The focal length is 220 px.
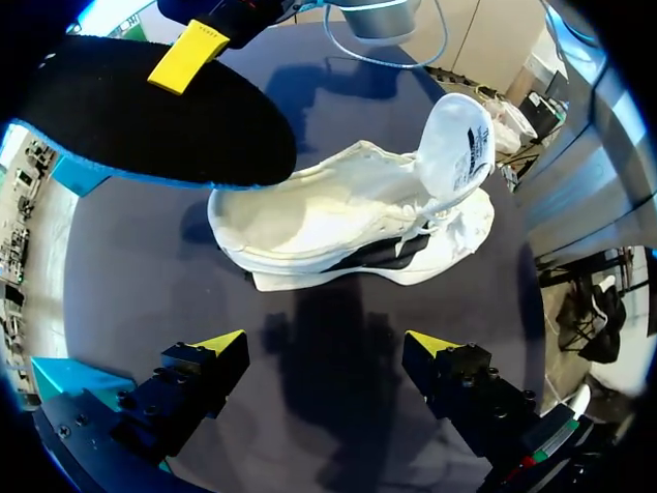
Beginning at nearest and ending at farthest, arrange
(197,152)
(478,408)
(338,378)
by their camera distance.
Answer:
(478,408) < (197,152) < (338,378)

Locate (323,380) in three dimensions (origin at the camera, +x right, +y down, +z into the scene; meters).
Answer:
(-0.005, 0.139, 0.197)

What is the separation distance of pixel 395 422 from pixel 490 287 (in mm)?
204

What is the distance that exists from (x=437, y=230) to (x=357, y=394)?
0.183m

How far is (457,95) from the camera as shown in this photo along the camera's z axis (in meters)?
0.086

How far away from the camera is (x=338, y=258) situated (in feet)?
0.523

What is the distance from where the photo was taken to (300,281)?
213 millimetres

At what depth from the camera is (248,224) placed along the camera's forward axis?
0.490ft

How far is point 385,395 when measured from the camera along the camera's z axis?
191 mm

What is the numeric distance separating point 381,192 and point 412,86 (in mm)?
337

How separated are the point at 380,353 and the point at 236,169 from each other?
0.211 metres

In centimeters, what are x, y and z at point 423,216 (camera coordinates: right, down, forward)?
(6.6, -2.1, 14.1)

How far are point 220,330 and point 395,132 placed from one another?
36.2 cm

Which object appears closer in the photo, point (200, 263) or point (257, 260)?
point (257, 260)

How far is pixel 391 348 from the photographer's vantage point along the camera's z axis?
20.7 centimetres

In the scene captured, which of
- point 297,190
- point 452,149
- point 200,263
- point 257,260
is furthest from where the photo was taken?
point 200,263

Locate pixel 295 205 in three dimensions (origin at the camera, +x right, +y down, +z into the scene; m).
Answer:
(-0.029, -0.036, 0.188)

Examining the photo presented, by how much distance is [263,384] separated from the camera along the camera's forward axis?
0.193 m

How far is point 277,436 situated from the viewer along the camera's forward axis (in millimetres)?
173

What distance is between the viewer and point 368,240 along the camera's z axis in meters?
0.145

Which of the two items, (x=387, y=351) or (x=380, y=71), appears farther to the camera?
(x=380, y=71)

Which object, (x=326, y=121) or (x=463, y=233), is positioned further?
(x=326, y=121)

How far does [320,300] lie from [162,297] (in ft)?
0.672
